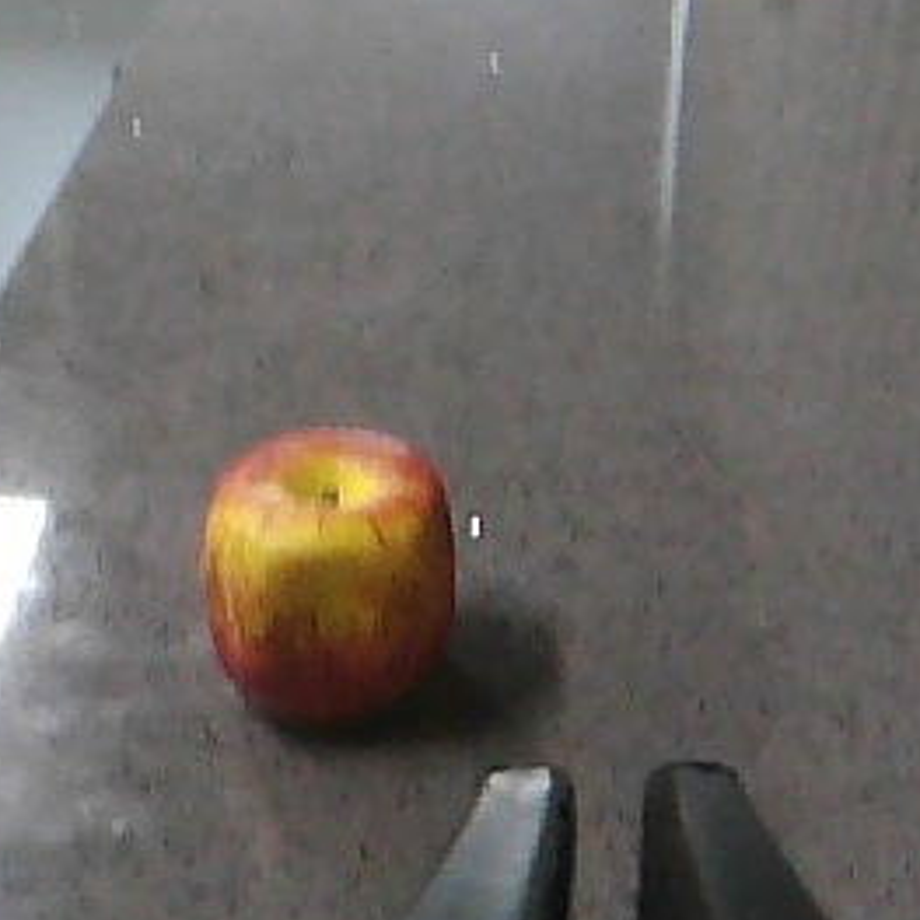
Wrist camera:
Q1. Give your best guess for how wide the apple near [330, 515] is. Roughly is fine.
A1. 6 centimetres wide.

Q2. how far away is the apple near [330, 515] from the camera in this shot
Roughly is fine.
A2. Roughly 44 centimetres from the viewpoint.

